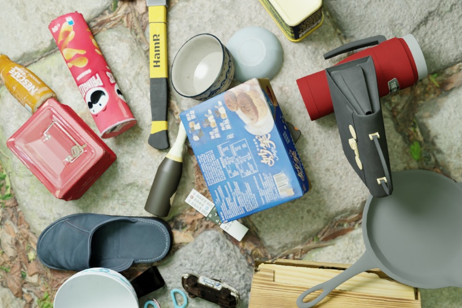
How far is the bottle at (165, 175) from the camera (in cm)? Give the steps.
Opposite edges: (182, 123), (151, 214)
Physical size across the line of sight ≈ 17.3 cm
Size in pixels = √((182 - 151)² + (214 - 123)²) = 96 px
Focal length ≈ 530 px
Distance = focal length × physical size / size in pixels = 530 × 17.3 / 96 = 95.5 cm
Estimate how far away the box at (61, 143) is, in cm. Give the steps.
Opposite edges: (29, 117), (93, 183)
Physical size across the line of sight ≈ 17.0 cm
Size in pixels = √((93 - 29)² + (183 - 117)²) = 92 px
Distance = focal length × physical size / size in pixels = 530 × 17.0 / 92 = 97.9 cm
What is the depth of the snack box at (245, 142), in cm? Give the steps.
Opposite edges: (224, 91), (271, 207)
Physical size across the line of sight ≈ 21.1 cm
Size in pixels = √((271 - 224)² + (207 - 91)²) = 125 px
Distance = focal length × physical size / size in pixels = 530 × 21.1 / 125 = 89.5 cm
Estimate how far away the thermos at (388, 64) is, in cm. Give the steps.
Opposite edges: (300, 92), (422, 50)
Physical size across the line of sight ≈ 21.5 cm
Size in pixels = √((422 - 300)² + (92 - 50)²) = 129 px
Distance = focal length × physical size / size in pixels = 530 × 21.5 / 129 = 88.3 cm
